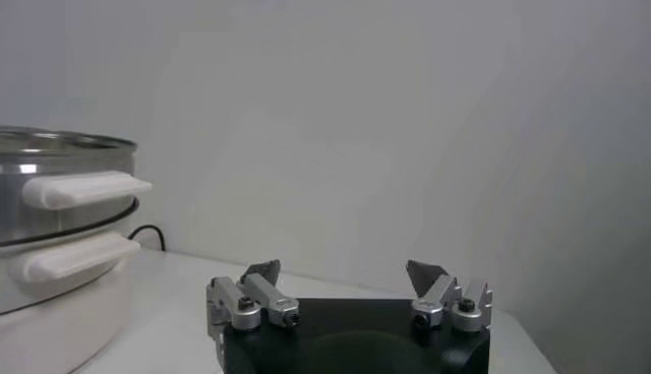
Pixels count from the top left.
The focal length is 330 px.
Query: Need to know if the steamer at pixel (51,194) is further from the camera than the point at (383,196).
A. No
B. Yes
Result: A
